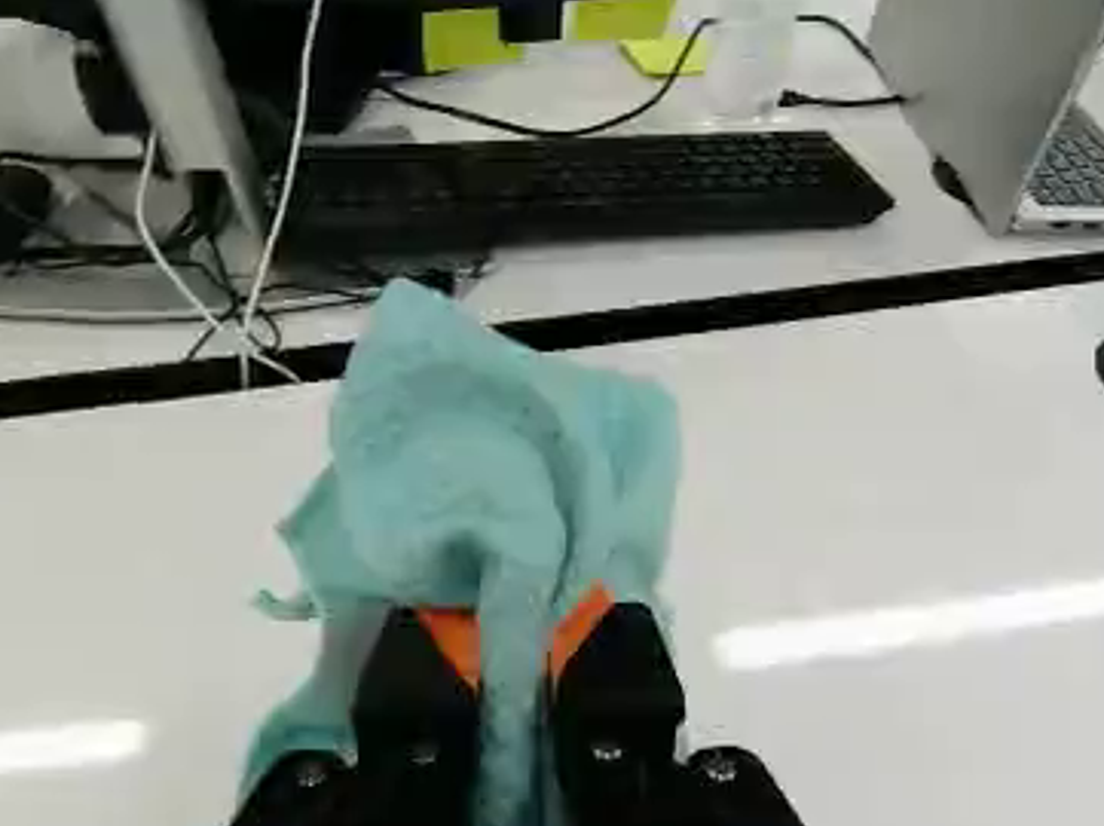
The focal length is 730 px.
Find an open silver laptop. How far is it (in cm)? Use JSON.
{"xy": [1044, 4], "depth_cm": 45.9}
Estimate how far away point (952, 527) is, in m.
0.385
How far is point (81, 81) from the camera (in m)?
0.483
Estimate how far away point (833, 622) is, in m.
0.352
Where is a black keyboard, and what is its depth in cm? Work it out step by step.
Location: (573, 191)
Endpoints: (294, 201), (878, 188)
Span in the image = √((878 - 294)² + (201 - 188)²) = 584 px
Actual span ≈ 41.8 cm
Distance = focal length × actual span / span in the image = 730 × 41.8 / 584 = 52.2 cm
